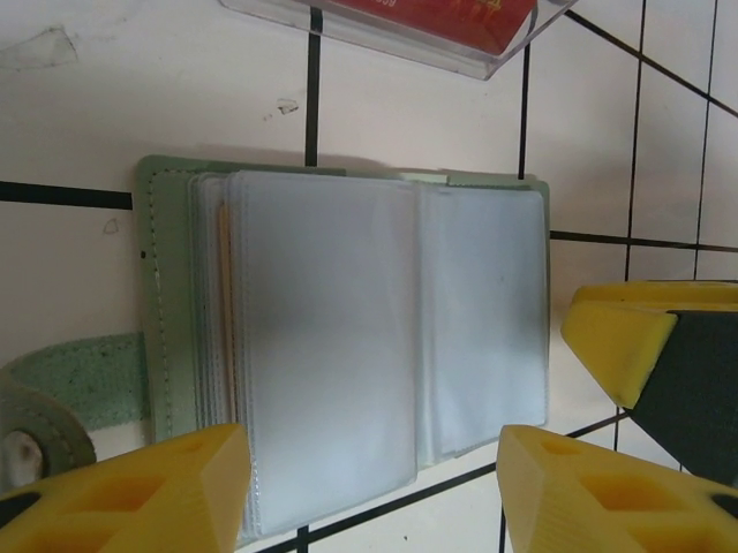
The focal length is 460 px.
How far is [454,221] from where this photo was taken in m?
0.16

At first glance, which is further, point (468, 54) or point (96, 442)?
point (468, 54)

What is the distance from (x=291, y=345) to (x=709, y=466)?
127 millimetres

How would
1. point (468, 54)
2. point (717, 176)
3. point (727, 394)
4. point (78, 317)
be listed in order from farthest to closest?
point (717, 176)
point (468, 54)
point (727, 394)
point (78, 317)

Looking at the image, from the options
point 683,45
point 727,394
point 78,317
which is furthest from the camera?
point 683,45

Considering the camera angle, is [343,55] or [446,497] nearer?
[343,55]

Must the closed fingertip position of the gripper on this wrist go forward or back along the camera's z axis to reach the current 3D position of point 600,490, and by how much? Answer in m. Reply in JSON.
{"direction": "back", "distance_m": 0.022}

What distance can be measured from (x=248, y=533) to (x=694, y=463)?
0.13 metres

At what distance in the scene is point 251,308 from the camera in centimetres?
11.8

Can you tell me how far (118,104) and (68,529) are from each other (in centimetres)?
8.7

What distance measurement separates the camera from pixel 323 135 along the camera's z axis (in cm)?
13.5

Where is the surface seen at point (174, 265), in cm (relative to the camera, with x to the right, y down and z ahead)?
(-4.6, -0.3, 10.8)

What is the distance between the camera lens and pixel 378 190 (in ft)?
0.45

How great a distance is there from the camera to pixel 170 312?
0.11 metres

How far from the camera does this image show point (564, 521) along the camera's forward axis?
0.06m

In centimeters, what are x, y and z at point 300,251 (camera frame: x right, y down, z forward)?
(-1.8, -0.8, 12.5)

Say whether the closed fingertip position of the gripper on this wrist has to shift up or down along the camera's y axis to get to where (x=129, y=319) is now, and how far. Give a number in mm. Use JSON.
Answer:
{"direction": "up", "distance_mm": 25}

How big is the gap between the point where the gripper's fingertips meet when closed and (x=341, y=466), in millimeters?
51

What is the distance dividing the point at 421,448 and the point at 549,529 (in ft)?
0.30

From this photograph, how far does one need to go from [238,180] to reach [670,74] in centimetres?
27.9

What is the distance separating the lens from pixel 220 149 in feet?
0.39

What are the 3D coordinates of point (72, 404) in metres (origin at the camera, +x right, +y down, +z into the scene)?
(-0.066, 0.028, 0.101)

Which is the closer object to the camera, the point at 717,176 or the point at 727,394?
the point at 727,394

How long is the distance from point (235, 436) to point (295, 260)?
51mm

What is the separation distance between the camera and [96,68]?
0.329ft

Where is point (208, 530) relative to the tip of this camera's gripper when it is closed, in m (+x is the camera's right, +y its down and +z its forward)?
(-0.027, 0.007, -0.020)

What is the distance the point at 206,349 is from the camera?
0.368 ft
